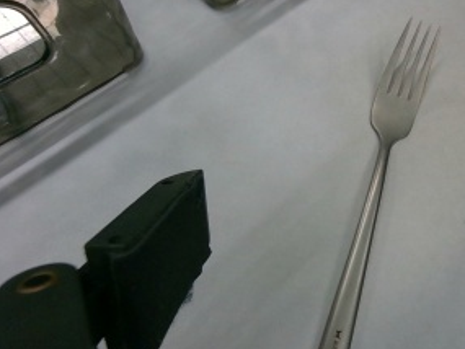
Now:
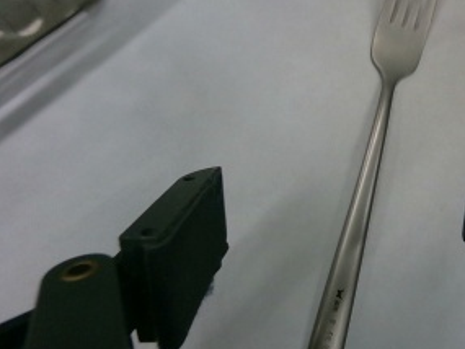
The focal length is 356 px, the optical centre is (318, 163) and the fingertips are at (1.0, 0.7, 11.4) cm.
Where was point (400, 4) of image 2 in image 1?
[396, 77]
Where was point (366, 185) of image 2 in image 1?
[364, 234]
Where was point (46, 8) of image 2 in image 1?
[95, 69]
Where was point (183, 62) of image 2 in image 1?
[207, 118]
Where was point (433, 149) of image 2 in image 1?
[424, 204]
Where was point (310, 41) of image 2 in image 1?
[318, 106]
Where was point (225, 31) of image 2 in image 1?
[245, 94]
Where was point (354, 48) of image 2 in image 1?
[356, 113]
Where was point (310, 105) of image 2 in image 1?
[316, 161]
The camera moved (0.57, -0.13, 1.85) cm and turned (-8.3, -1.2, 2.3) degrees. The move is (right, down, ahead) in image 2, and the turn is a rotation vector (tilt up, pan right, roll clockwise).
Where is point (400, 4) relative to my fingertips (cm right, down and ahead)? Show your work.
Same point in image 1: (396, 77)
Lens distortion: small, but the parallax is too slight for a reliable depth
Depth by eye ≈ 17.0 cm
Right of the camera = (x − centre x) × depth ÷ focal length = (400 − 318) × 17.0 ÷ 356 = 3.9 cm
Down from the camera = (y − centre y) × depth ÷ focal length = (4 − 163) × 17.0 ÷ 356 = -7.6 cm
Offset = (right, down, depth) − fingertips = (3.9, -7.6, 17.0) − (1.0, 0.7, 11.4) = (2.9, -8.3, 5.6) cm
Between the fingers? no
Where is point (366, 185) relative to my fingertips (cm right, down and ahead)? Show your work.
Same point in image 1: (364, 234)
Lens distortion: small
Without the rotation = (364, 234) rotated by (8.3, 1.2, -2.3) degrees = (372, 180)
Disparity in x = 372 − 366 = 6 px, too small to triangulate
Depth by eye ≈ 14.7 cm
Right of the camera = (x − centre x) × depth ÷ focal length = (366 − 318) × 14.7 ÷ 356 = 2.0 cm
Down from the camera = (y − centre y) × depth ÷ focal length = (185 − 163) × 14.7 ÷ 356 = 0.9 cm
Offset = (right, down, depth) − fingertips = (2.0, 0.9, 14.7) − (1.0, 0.7, 11.4) = (1.0, 0.2, 3.3) cm
Between the fingers? no
